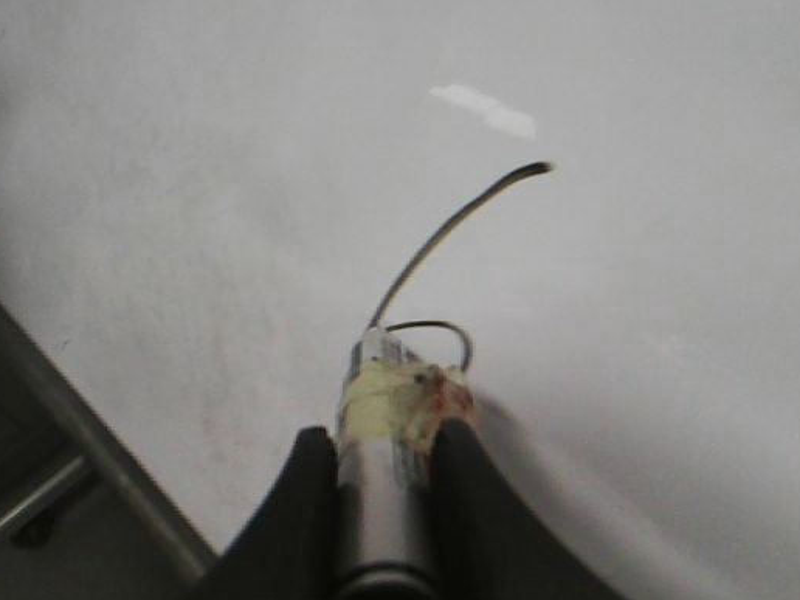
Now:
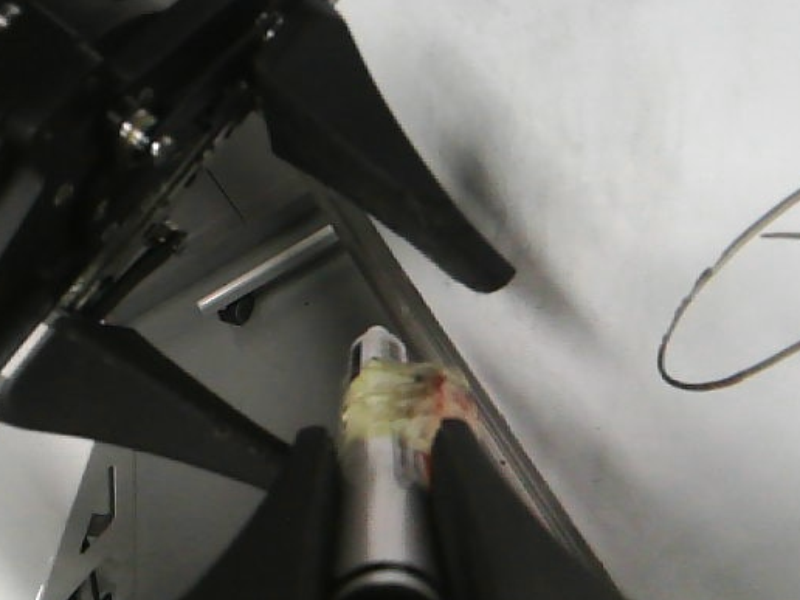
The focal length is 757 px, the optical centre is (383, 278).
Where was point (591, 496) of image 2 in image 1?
out of view
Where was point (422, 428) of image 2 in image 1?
moved
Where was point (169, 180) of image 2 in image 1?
moved
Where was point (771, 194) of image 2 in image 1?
[375, 296]
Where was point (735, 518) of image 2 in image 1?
out of view
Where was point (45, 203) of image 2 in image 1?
out of view
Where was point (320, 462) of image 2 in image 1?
on the gripper
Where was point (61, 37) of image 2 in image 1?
out of view
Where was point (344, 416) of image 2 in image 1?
moved
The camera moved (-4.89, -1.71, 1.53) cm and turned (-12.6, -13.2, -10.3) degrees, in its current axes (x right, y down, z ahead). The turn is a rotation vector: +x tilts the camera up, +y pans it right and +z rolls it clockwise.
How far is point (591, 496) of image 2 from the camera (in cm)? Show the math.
In image 1: out of view, so can't triangulate
Depth ≈ 25.3 cm
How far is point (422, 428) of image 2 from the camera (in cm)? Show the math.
In image 1: it moved, so can't triangulate
Depth ≈ 11.6 cm
